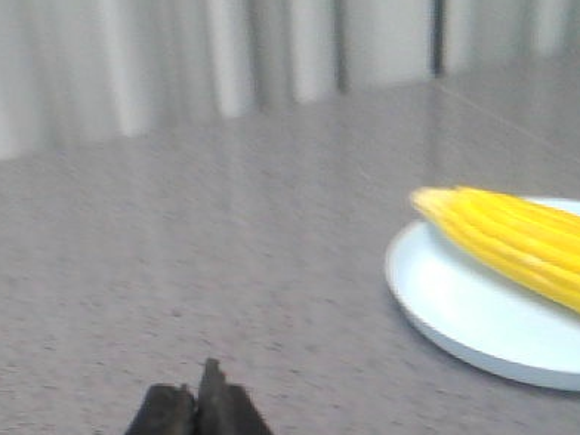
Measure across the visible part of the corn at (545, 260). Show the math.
Actual size ≈ 5.0 cm
Endpoints: (533, 291), (566, 211)
Size in pixels = sqrt((566 - 533)^2 + (291 - 211)^2) = 87 px
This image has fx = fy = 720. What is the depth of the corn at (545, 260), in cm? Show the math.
Depth = focal length * actual size / size in pixels = 720 * 5.0 / 87 = 41.4 cm
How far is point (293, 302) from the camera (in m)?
0.460
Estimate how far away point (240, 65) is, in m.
0.759
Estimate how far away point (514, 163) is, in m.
0.596
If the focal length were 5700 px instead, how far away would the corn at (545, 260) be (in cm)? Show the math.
Depth = focal length * actual size / size in pixels = 5700 * 5.0 / 87 = 327.6 cm
